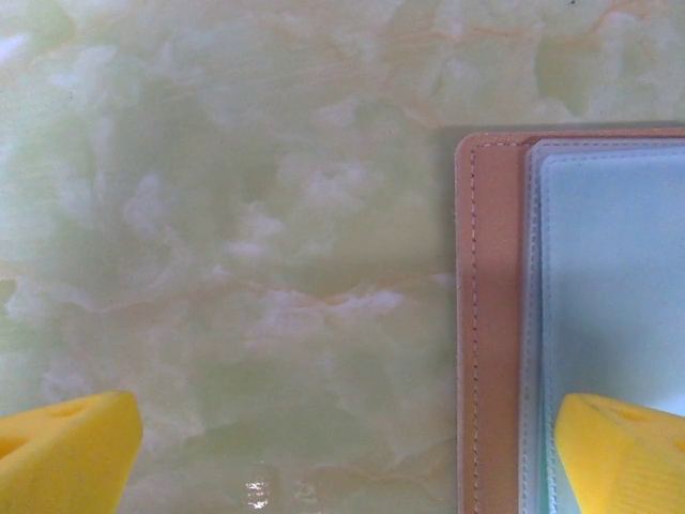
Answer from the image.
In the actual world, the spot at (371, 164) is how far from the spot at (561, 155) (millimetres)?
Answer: 44
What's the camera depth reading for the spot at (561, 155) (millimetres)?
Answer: 96
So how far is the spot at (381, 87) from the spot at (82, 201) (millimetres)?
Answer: 84
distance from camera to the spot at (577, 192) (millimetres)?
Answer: 93
